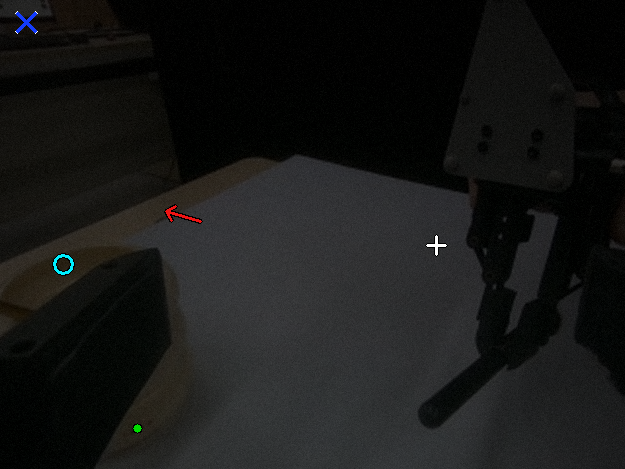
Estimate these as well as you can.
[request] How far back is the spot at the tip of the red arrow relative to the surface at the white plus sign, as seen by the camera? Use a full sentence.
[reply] Along the optical axis, the spot at the tip of the red arrow is offset behind the surface at the white plus sign by 4.7 inches.
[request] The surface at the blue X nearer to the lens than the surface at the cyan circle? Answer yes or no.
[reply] No
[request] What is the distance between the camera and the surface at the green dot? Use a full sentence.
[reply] In this image, the depth of the surface at the green dot is roughly 10.0 inches.
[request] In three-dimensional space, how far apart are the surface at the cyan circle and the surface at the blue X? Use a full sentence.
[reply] The real-world distance between the surface at the cyan circle and the surface at the blue X is approximately 65.0 inches.
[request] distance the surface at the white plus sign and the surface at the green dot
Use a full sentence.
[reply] The actual distance between the surface at the white plus sign and the surface at the green dot is close to 13.3 inches.
